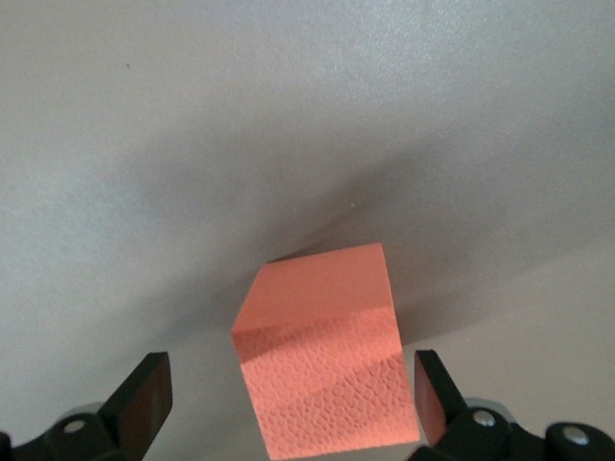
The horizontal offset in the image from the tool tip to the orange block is 1 centimetre right.
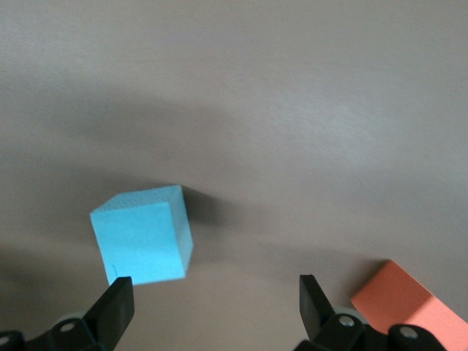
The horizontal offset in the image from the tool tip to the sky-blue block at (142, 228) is 5 centimetres left.
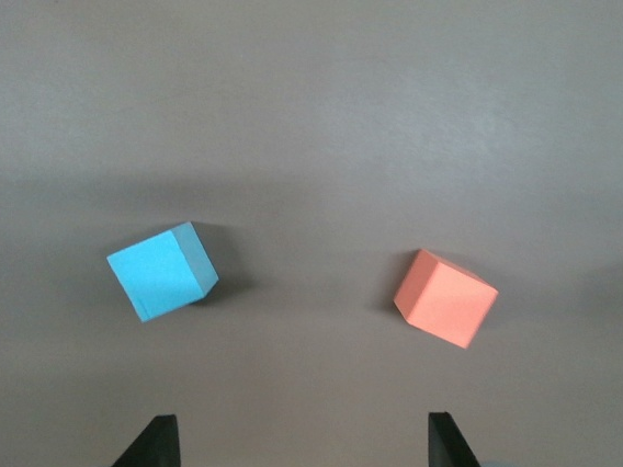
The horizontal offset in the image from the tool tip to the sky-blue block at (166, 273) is 12 centimetres left.
